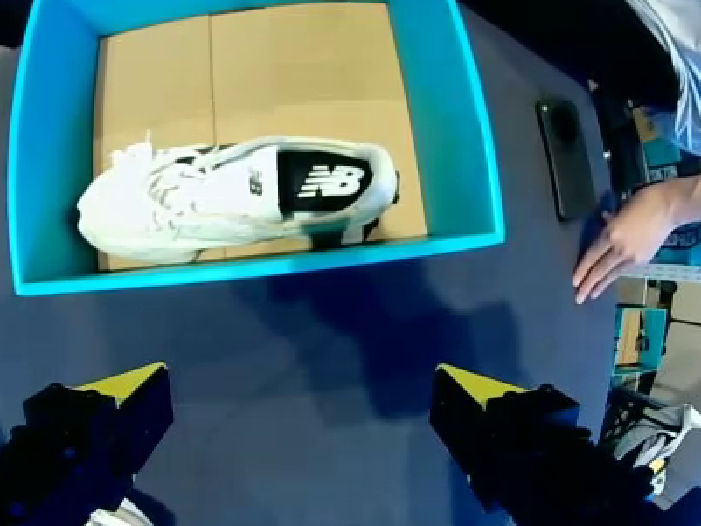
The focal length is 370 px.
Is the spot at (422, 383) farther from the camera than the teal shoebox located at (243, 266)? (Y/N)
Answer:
Y
